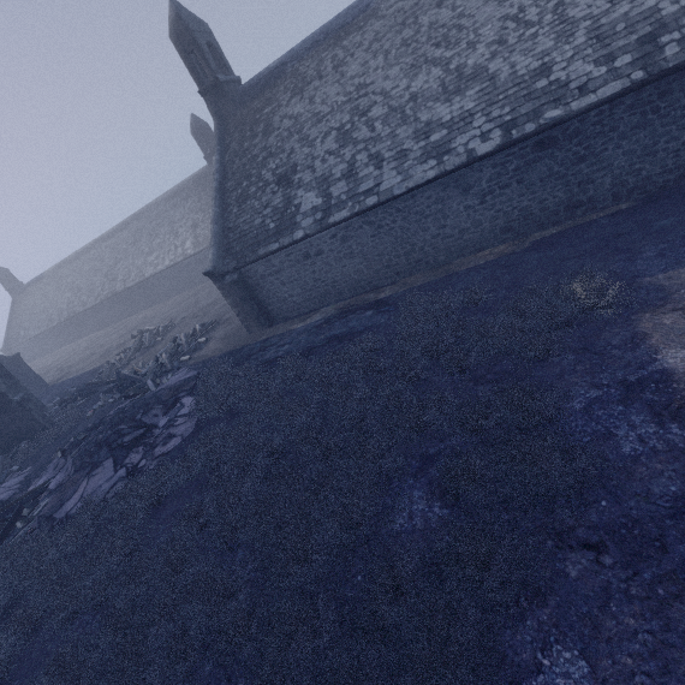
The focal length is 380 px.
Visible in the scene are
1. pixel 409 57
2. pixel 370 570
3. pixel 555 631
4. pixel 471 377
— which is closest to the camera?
pixel 555 631

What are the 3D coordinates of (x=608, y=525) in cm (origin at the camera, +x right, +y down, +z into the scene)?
(311, 213, 452)

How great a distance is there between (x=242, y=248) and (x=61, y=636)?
12.4m

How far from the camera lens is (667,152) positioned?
31.8 feet

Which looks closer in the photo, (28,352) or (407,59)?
(407,59)

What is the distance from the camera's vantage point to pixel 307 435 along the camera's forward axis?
8.48 metres

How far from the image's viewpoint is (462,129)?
11233 mm

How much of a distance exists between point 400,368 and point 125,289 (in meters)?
40.6

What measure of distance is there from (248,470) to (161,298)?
36.9 m

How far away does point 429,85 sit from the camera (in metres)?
12.1

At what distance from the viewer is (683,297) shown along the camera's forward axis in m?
6.76

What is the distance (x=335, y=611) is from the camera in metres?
4.99

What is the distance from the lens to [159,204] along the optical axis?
40.8 meters

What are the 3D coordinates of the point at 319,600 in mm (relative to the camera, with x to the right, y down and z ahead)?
(-301, 3355, 5154)

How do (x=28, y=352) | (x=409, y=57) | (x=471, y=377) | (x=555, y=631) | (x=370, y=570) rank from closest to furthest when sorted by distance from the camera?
(x=555, y=631), (x=370, y=570), (x=471, y=377), (x=409, y=57), (x=28, y=352)

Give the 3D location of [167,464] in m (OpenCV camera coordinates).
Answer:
(-4.47, 3.10, 10.04)

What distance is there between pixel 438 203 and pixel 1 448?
2172 centimetres

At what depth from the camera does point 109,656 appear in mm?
6197

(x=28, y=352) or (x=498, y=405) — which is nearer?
(x=498, y=405)

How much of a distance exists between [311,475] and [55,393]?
27.6 m

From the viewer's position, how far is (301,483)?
23.6ft

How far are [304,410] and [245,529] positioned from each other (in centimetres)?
309

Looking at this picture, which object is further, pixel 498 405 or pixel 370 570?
pixel 498 405
